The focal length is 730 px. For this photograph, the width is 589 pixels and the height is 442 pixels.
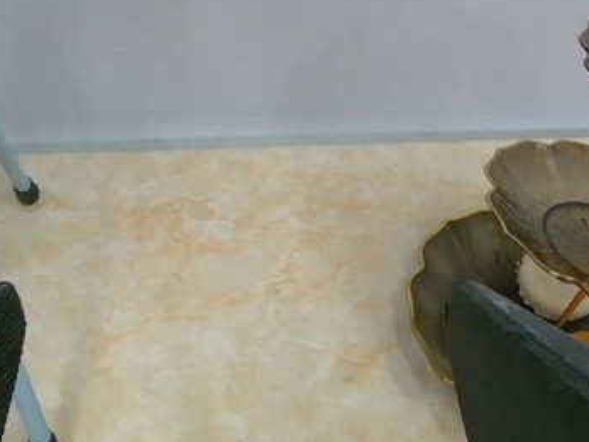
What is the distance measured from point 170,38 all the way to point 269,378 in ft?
1.031

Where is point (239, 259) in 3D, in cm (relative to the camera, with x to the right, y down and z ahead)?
(-4.8, 3.3, 62.2)

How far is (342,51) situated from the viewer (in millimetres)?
712

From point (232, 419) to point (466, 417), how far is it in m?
0.401

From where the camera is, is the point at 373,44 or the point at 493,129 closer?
the point at 373,44

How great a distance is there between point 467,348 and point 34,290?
1.587 feet

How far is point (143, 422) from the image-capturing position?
504mm

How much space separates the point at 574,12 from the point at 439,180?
21.7 centimetres

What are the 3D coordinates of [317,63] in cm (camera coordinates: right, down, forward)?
(2.1, -15.3, 71.4)

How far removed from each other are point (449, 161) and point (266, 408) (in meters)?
0.355

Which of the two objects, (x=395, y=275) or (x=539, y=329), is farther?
(x=395, y=275)

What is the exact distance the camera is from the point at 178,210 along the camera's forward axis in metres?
0.646

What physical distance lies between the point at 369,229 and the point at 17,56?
35.0 cm

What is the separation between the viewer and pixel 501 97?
2.650 ft

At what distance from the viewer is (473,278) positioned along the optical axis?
0.621 m

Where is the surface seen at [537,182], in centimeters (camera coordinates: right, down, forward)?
(17.4, -2.8, 54.3)

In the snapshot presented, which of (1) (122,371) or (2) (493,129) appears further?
(2) (493,129)

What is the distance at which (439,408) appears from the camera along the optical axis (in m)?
0.561

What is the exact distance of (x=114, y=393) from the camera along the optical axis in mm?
514

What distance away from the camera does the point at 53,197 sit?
0.631m

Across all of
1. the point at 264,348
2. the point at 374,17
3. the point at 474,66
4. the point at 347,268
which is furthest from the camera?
the point at 474,66

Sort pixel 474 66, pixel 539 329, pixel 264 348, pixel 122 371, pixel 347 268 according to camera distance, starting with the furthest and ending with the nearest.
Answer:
pixel 474 66 → pixel 347 268 → pixel 264 348 → pixel 122 371 → pixel 539 329

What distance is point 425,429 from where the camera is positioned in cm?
54.6
